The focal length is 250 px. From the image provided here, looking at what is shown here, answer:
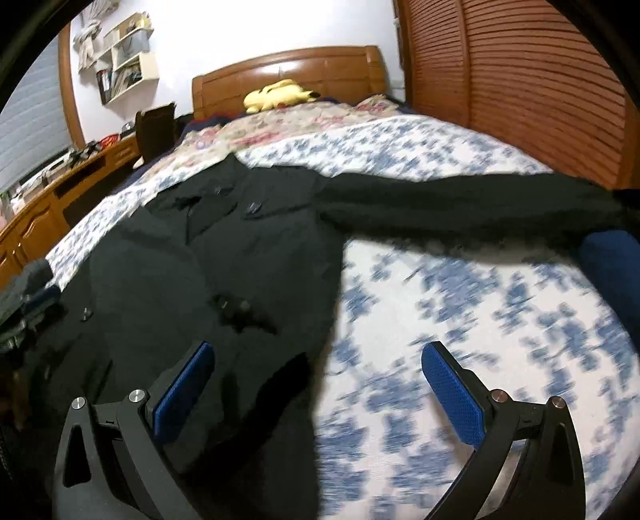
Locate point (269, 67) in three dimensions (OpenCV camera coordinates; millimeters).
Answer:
(-351, -1504, 1303)

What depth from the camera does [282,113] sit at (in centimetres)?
124.2

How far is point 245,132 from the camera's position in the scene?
1.115 meters

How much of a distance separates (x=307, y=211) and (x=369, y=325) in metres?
0.171

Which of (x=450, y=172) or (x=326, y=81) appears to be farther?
(x=326, y=81)

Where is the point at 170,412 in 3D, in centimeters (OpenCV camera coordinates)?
(-5.0, 4.7, 6.3)

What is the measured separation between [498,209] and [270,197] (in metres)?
0.316

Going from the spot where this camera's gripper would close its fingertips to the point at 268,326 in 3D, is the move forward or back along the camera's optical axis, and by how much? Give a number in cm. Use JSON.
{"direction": "forward", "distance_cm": 5.2}

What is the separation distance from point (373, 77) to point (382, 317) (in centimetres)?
188.2

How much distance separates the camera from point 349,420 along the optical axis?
0.133 meters

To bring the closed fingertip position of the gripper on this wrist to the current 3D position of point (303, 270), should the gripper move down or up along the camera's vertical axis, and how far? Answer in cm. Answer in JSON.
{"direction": "up", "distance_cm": 4.0}

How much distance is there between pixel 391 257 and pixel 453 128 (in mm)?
531

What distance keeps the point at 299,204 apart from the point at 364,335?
211mm

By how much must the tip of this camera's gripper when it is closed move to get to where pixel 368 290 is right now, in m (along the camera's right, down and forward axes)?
(0.045, -0.021, 0.093)

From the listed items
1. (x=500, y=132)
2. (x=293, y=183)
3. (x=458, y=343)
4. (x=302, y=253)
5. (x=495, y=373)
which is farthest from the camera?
(x=500, y=132)

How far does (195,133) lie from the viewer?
51.29 inches

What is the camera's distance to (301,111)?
47.59 inches

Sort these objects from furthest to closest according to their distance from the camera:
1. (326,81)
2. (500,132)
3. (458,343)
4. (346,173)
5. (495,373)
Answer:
(326,81) > (500,132) > (346,173) > (458,343) > (495,373)

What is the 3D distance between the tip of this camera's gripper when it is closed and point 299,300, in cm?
7.8

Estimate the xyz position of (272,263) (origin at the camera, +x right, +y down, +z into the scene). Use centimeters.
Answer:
(-4.5, -1.0, 24.5)

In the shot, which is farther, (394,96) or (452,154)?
(394,96)

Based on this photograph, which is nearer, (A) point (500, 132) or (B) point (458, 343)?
(B) point (458, 343)

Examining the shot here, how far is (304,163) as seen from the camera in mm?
511

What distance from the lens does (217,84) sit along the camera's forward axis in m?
1.354

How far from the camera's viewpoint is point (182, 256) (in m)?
0.286

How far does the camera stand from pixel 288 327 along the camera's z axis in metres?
0.182

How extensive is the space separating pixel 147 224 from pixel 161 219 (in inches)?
1.42
